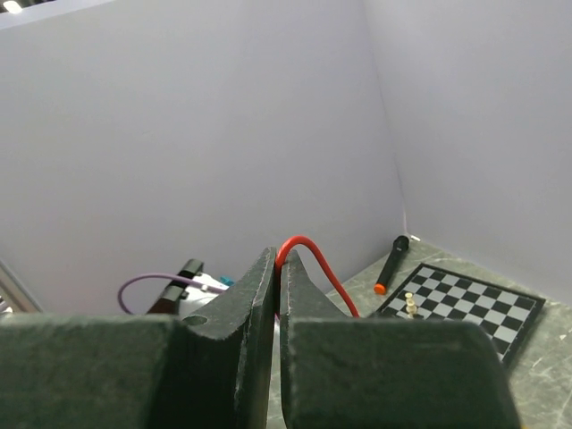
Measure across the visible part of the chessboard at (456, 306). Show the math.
Actual size: about 30.6 cm
Edge pixels: (401, 286), (526, 333)
Size in pixels = sqrt((526 - 401)^2 + (333 - 286)^2) = 134 px
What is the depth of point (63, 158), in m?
0.684
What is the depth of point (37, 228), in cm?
69.1
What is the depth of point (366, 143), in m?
1.042
